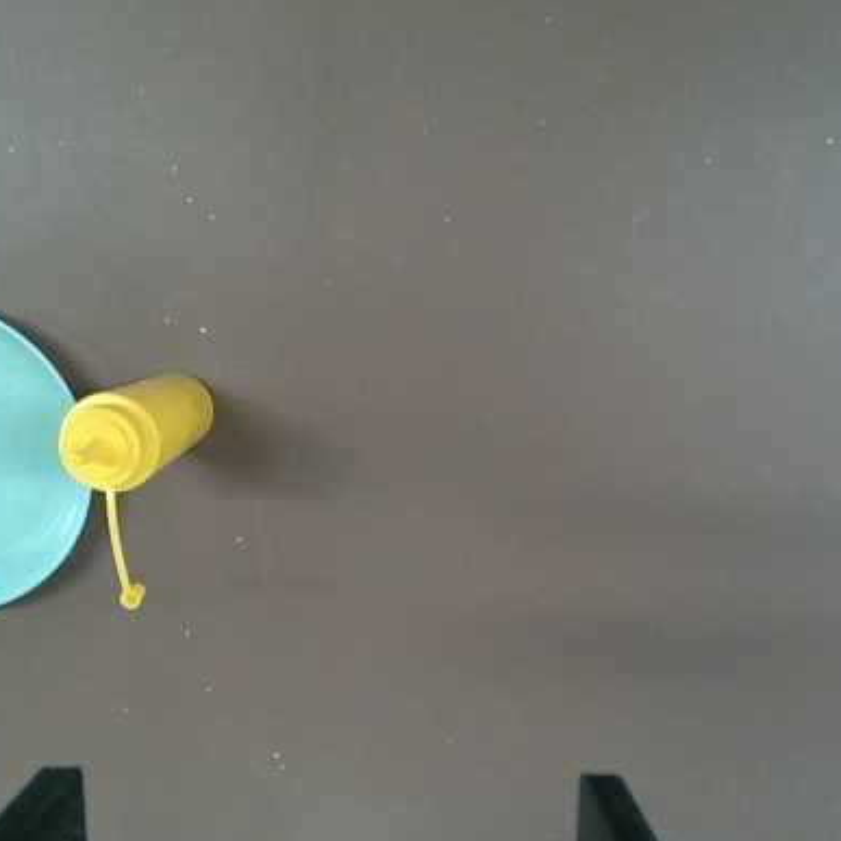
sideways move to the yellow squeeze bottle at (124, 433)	112 millimeters to the left
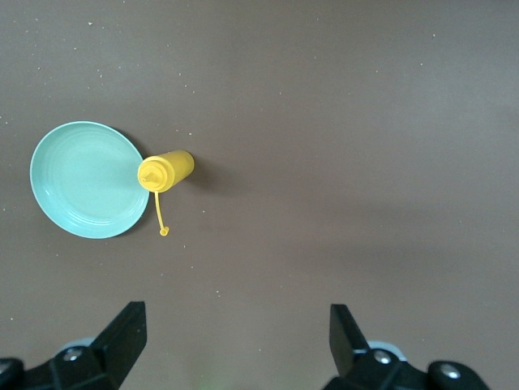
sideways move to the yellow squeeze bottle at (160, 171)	114 millimeters to the left
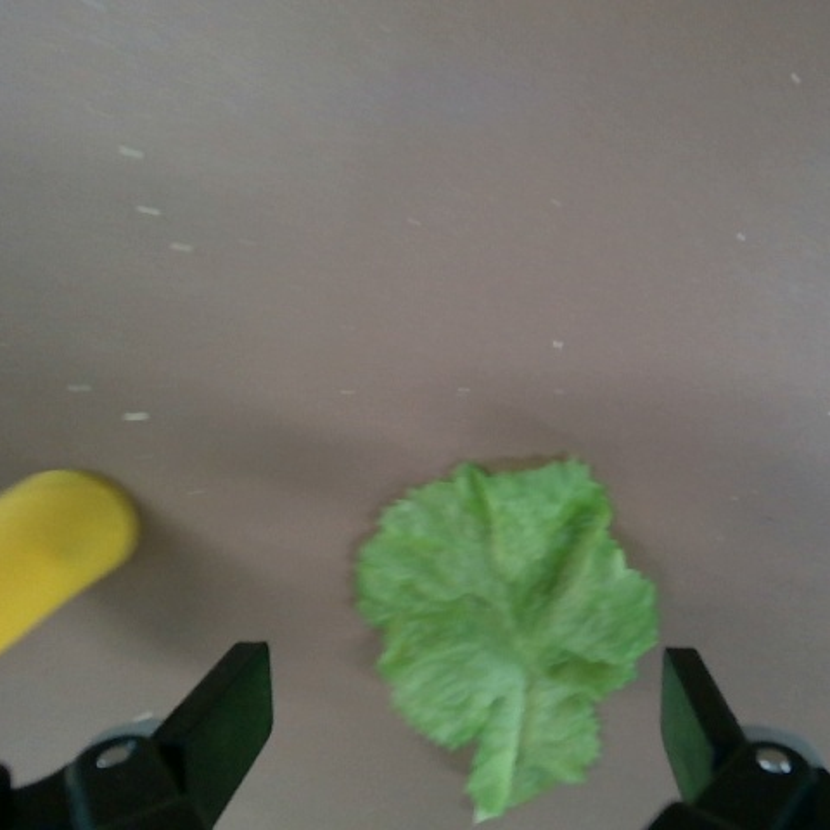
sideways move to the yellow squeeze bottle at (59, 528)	147 millimeters to the left
